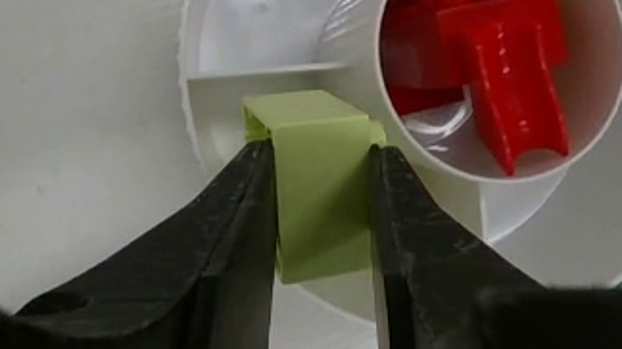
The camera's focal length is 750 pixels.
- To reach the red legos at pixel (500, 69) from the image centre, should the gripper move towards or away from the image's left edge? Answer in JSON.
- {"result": "away from"}
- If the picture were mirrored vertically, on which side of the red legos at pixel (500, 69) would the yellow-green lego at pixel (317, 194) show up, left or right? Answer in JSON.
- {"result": "left"}
